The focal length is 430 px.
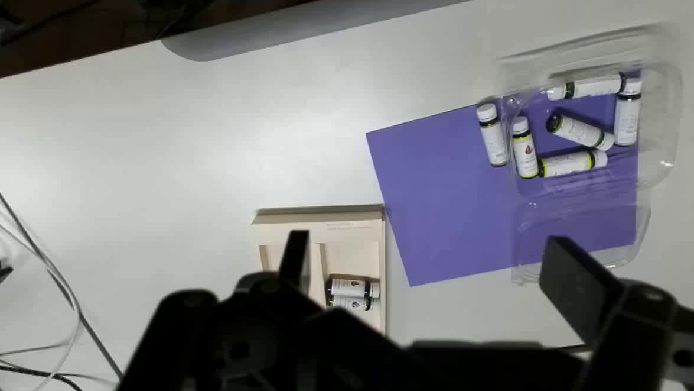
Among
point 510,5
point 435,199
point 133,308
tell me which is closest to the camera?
point 510,5

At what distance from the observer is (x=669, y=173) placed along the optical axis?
0.57 meters

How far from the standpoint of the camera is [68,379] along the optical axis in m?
0.79

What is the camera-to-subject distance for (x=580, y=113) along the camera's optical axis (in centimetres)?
53.1

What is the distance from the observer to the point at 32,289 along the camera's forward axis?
692mm

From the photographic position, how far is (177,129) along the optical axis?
56.1 cm

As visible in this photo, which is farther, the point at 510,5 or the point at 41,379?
the point at 41,379

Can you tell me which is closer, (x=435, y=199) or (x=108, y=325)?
(x=435, y=199)

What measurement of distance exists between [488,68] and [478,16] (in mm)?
60

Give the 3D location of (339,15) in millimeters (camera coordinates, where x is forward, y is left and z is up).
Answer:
(492, 9, 204)

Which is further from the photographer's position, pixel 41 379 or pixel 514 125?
pixel 41 379

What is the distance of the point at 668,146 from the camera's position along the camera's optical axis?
54.9cm

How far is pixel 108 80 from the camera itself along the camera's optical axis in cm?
53.3

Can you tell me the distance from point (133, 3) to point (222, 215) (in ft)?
2.89

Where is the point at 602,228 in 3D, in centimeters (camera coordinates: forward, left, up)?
(60.9, -35.9, -4.7)

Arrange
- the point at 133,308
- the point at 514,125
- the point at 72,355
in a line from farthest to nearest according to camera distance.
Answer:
the point at 72,355 → the point at 133,308 → the point at 514,125

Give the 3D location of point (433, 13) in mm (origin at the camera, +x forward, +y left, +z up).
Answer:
(488, -97, 203)

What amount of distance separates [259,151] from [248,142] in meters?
0.02

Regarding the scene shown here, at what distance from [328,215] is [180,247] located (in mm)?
232

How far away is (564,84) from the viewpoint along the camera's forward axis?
499mm

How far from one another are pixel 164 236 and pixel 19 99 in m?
0.25

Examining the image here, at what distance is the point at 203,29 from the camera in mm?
507

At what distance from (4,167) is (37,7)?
894mm
